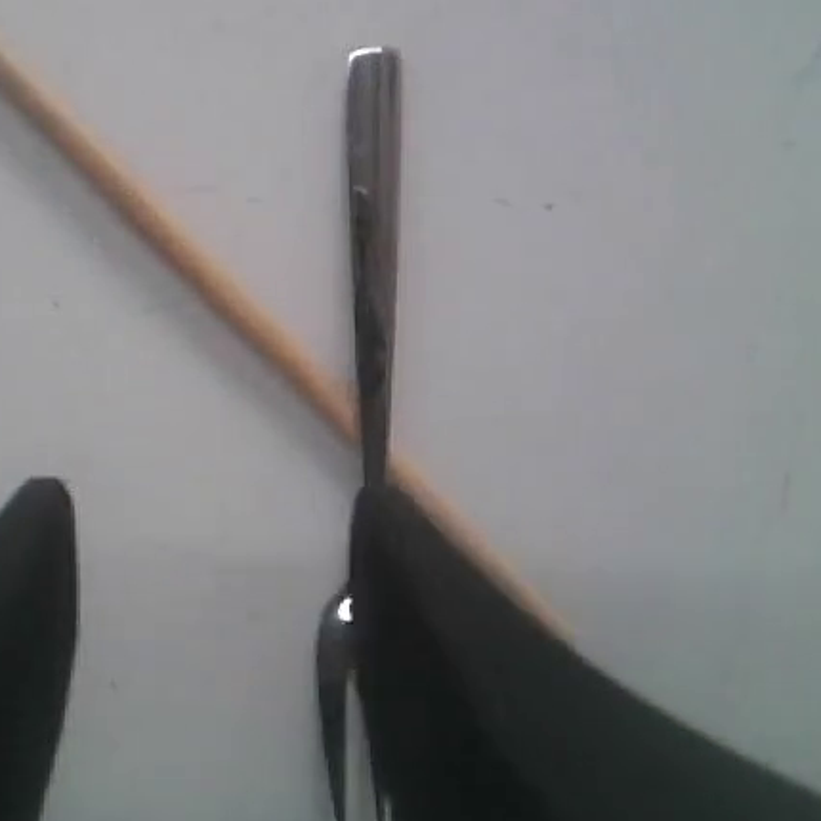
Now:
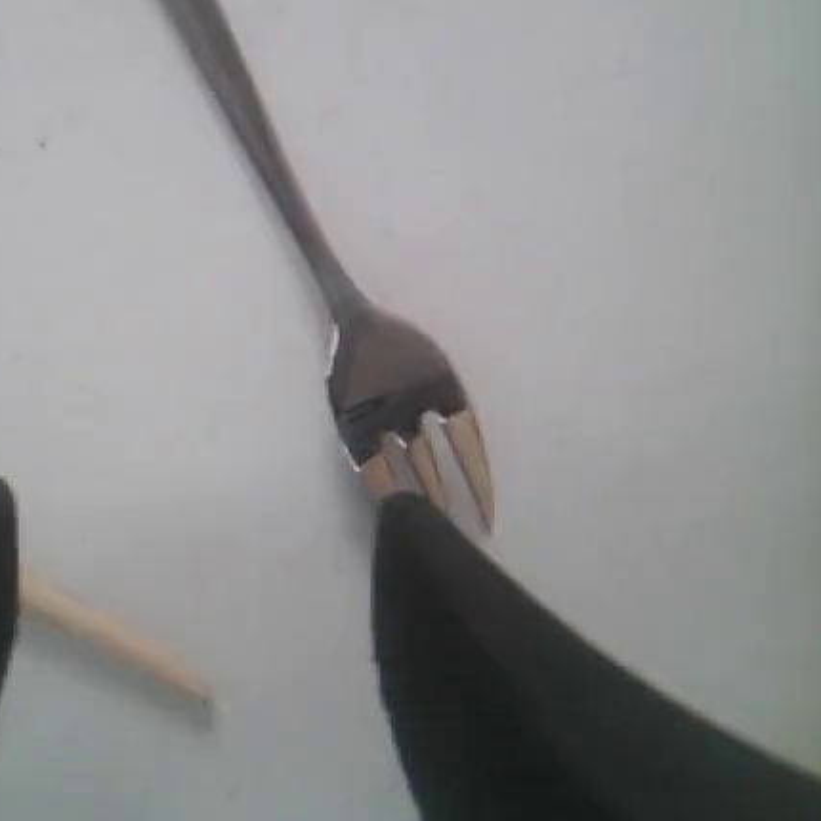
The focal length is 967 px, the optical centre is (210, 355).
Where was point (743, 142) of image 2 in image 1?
out of view
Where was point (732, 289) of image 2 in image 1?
out of view
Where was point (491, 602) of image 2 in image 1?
on the gripper
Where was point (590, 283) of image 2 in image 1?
out of view
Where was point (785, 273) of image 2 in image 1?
out of view
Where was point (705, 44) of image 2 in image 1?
out of view
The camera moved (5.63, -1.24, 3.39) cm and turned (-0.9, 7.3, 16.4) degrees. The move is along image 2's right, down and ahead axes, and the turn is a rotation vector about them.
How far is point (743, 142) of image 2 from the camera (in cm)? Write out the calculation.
Match in image 1: out of view, so can't triangulate
Estimated depth ≈ 19.4 cm
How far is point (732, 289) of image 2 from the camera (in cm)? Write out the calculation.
Match in image 1: out of view, so can't triangulate
Estimated depth ≈ 20.3 cm
